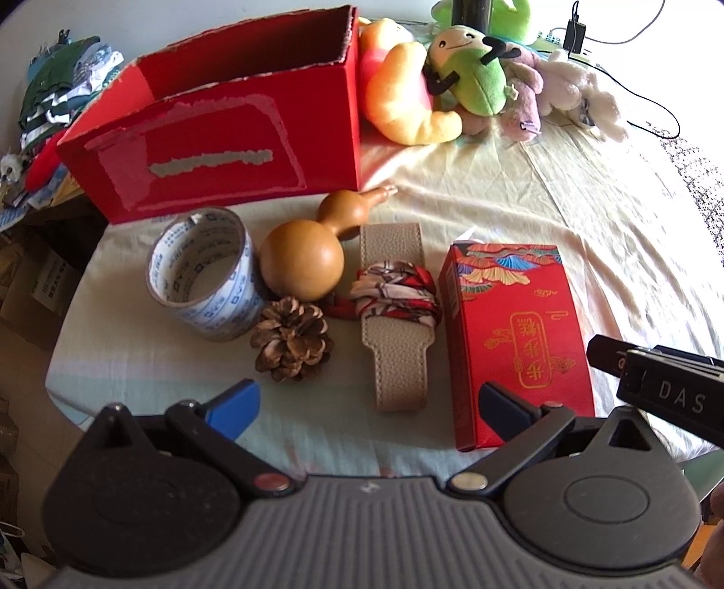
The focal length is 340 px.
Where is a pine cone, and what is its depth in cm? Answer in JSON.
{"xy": [290, 336], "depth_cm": 19.5}
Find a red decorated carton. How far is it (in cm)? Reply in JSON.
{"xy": [510, 331], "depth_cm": 18.5}
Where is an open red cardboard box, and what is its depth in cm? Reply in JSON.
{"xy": [226, 132], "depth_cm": 21.8}
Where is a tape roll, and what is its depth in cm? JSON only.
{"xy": [203, 272], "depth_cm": 26.6}
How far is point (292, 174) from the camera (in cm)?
26.6
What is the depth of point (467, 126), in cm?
31.8
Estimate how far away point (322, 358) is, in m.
0.217
